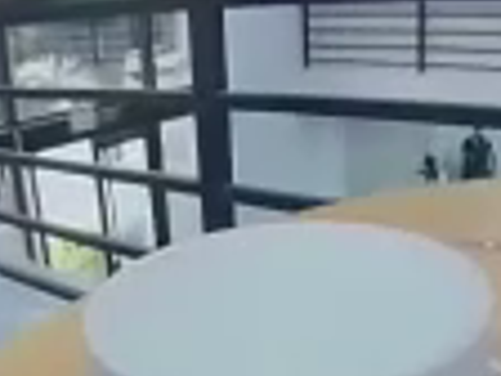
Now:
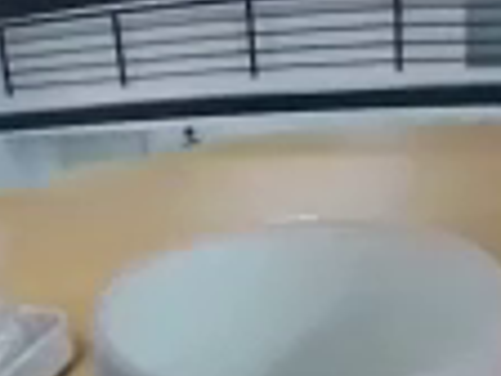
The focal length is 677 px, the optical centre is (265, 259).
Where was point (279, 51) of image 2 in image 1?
out of view
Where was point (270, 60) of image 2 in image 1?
out of view
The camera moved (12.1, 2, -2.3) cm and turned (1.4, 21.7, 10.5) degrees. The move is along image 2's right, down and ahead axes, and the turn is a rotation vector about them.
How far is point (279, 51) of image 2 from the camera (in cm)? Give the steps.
Same point in image 1: out of view, so can't triangulate
Depth ≈ 596.3 cm
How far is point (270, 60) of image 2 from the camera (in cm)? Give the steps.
Same point in image 1: out of view, so can't triangulate
Depth ≈ 601.4 cm
